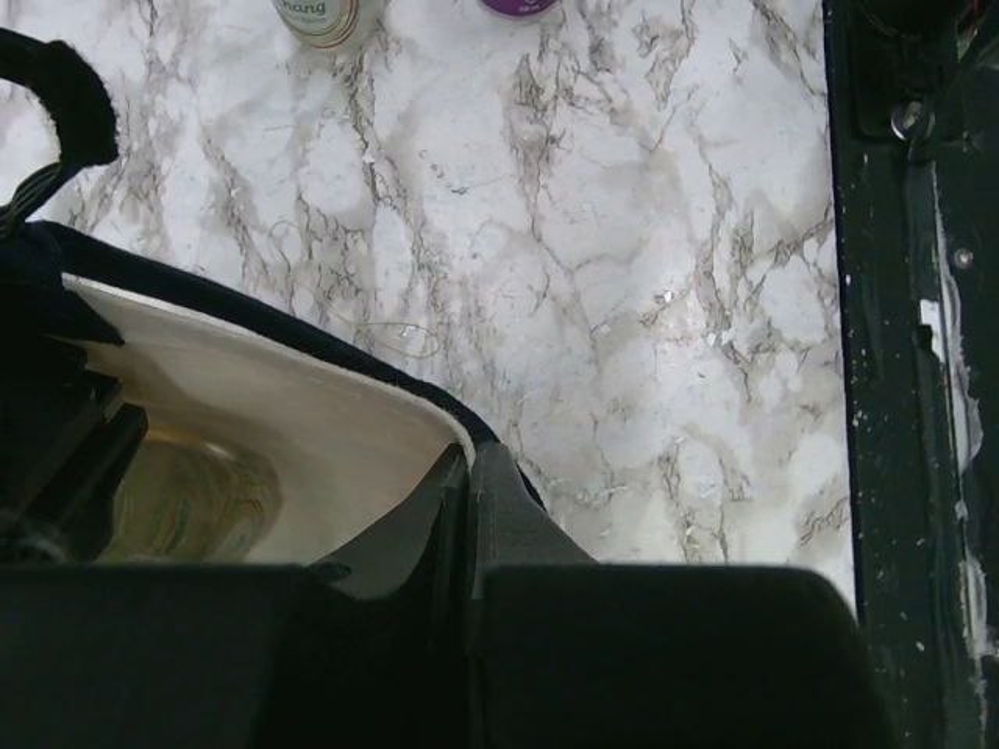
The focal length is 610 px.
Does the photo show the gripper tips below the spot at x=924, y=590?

no

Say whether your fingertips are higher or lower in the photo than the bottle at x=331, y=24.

lower

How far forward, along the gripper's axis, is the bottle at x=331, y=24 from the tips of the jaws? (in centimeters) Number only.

33.8

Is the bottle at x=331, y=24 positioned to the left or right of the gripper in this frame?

left

